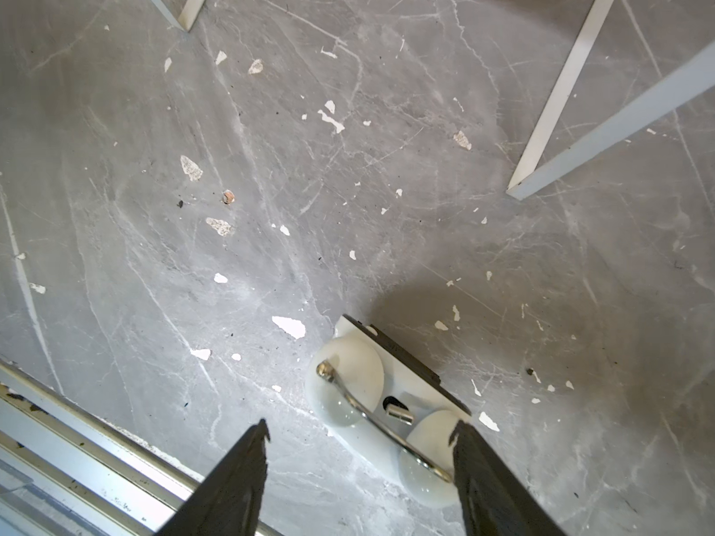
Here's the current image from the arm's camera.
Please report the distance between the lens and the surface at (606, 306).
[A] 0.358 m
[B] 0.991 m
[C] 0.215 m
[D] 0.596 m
C
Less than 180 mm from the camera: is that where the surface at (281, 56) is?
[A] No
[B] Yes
A
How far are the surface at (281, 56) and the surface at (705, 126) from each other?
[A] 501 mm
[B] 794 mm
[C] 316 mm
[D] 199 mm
C
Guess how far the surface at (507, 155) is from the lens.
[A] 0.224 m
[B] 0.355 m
A
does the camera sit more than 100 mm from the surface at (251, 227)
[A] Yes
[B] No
A
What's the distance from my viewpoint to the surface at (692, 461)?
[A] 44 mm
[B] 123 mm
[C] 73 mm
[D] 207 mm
D
